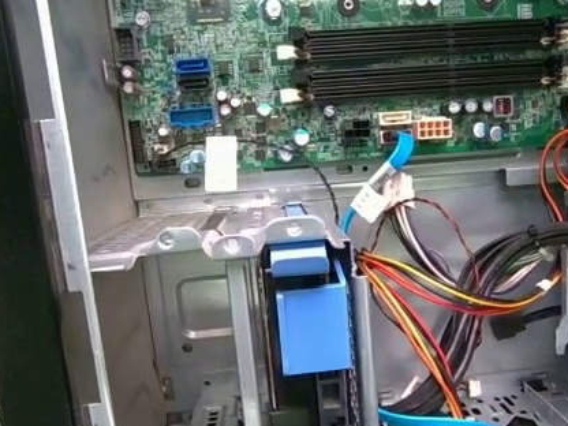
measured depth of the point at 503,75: 287 mm
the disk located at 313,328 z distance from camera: 159 mm
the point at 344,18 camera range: 286 mm
